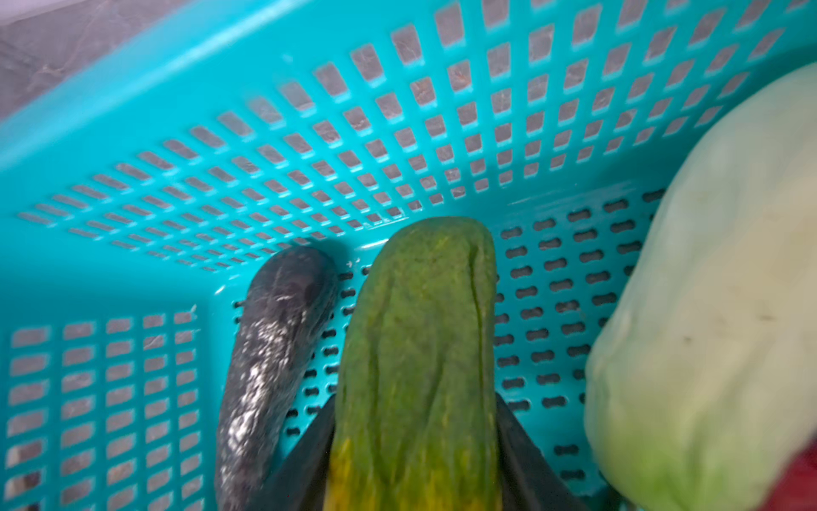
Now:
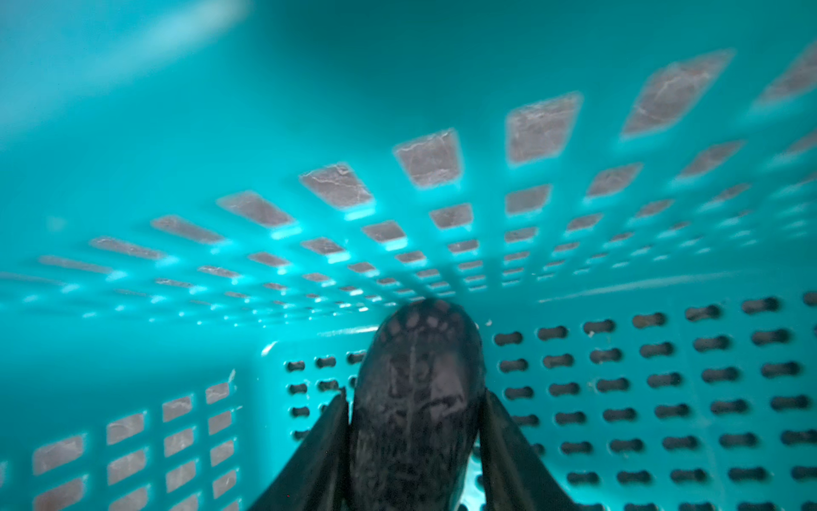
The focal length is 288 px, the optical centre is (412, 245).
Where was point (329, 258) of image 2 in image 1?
[208, 192]
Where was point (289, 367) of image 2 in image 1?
[234, 305]
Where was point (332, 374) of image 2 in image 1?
hidden
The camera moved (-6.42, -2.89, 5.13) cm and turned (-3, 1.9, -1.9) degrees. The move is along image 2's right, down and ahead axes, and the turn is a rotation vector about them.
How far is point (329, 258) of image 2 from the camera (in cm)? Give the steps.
Same point in image 1: (208, 192)
Lens distortion: small
With the camera's turn undone = (208, 192) rotated by (3, -1.9, 1.9) degrees = (193, 168)
Disparity in x = 193 - 329 = -136 px
Pixels from centre = 193 - 412 = -219 px
Depth = (focal length · move right - pixels from centre · move ahead) / disparity = (288 · (-6.42) - (-219) · 5.13) / (-136) = (-1848.96 - (-1123.47)) / (-136) = -725.49 / (-136) = 5.3 cm
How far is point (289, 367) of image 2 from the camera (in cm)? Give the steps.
Same point in image 1: (234, 305)
Lens distortion: small
With the camera's turn undone = (234, 305) rotated by (3, -1.9, 1.9) degrees = (221, 284)
Disparity in y = 284 - 367 = -83 px
Pixels from centre = 284 - 245 = 39 px
Depth = (focal length · move down - pixels from centre · move ahead) / disparity = (288 · (-2.89) - 39 · 5.13) / (-83) = (-832.32 - 200.07) / (-83) = -1032.39 / (-83) = 12.4 cm
